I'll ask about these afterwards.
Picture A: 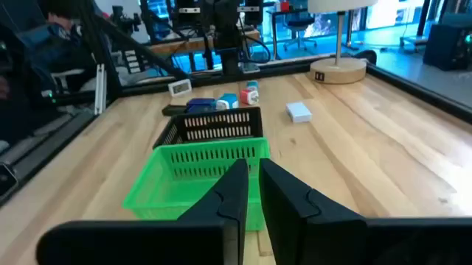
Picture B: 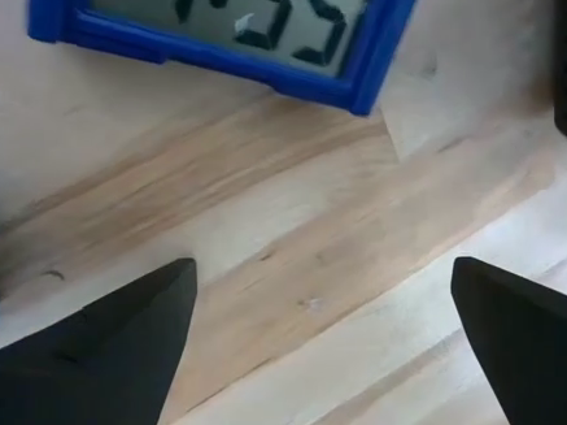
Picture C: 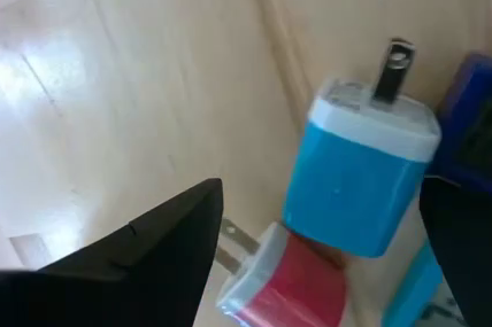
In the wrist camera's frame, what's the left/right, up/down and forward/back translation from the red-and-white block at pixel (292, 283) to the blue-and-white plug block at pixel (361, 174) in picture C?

1.7 cm right, then 3.9 cm up, then 2.8 cm back.

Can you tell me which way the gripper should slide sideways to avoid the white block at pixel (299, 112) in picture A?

Left.

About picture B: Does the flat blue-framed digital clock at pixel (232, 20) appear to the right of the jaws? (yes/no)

No.

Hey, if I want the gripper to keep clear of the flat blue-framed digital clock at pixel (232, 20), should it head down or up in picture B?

Down.

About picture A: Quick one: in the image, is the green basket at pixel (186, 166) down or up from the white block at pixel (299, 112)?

Down.

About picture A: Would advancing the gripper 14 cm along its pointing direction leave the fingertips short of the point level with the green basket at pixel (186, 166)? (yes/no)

Yes.

